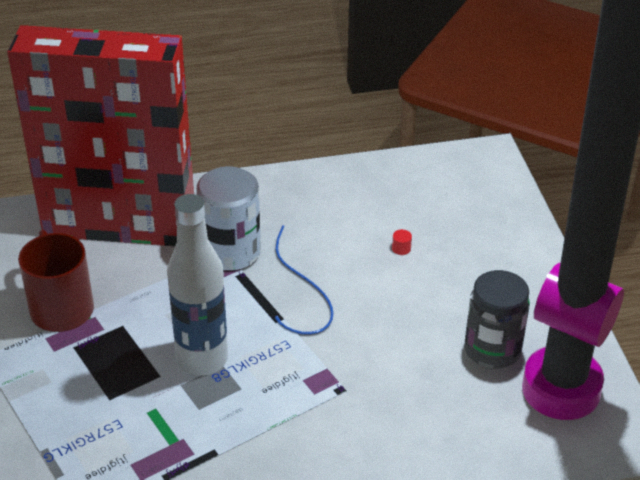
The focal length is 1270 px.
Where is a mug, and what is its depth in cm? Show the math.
Location: (59, 293)
Opposite edges: (48, 234), (64, 331)
Apparent size = √((64 − 48)² + (331 − 234)²) = 98 px
Physical size ≈ 11.5 cm
Depth = focal length × physical size / apparent size = 1270 × 11.5 / 98 = 149.0 cm
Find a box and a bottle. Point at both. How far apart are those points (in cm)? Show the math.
Box: at (104, 131), depth ≈ 147.2 cm
Bottle: at (196, 293), depth ≈ 134.1 cm
Offset across the image ≈ 21.8 cm
Depth offset = 147.2 − 134.1 = 13.1 cm
Total distance = √(offset across the image² + depth offset²) = √(21.8² + 13.1²) = 25.4 cm
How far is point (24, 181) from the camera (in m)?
2.836
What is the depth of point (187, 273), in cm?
132.9
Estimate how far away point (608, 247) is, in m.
1.230
